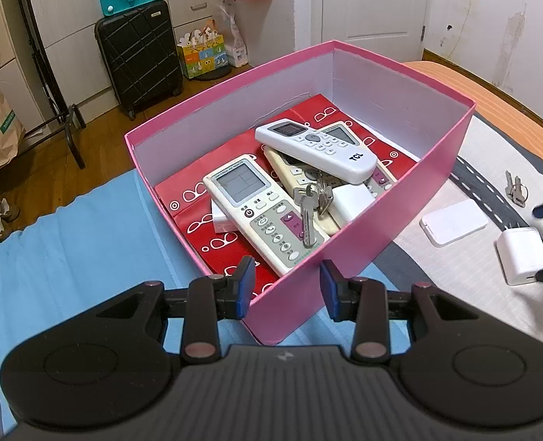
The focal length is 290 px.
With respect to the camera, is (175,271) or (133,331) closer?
(133,331)

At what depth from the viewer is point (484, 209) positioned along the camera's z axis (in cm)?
27.7

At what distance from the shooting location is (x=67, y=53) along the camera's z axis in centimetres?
99.1

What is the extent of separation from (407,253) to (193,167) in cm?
23.6

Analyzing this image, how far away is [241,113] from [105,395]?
307 millimetres

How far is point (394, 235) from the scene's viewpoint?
0.855ft

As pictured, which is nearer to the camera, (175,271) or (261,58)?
(175,271)

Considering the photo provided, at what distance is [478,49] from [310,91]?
161.8 centimetres

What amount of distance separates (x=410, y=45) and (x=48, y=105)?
2165mm

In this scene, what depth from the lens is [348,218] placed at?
238 mm

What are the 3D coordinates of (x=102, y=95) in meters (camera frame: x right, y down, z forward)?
(-0.924, -0.654, 1.274)

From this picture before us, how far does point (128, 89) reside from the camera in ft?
3.887

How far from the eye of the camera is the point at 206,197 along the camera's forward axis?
28.7 centimetres

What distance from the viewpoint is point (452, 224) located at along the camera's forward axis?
0.270m

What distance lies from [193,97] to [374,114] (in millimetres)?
234

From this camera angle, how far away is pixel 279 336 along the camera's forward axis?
0.674 feet

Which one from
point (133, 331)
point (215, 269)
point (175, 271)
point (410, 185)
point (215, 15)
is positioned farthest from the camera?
point (215, 15)

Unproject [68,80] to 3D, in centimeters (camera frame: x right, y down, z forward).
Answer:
(-105.6, -68.9, 108.8)

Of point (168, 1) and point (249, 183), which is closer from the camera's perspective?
point (249, 183)

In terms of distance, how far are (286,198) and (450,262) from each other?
17.7cm

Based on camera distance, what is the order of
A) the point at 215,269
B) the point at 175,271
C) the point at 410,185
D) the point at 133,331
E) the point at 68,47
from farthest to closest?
the point at 68,47 → the point at 175,271 → the point at 215,269 → the point at 410,185 → the point at 133,331

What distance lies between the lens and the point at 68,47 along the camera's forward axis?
3.181ft

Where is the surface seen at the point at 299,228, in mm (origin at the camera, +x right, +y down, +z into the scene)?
(23, 6, 242)
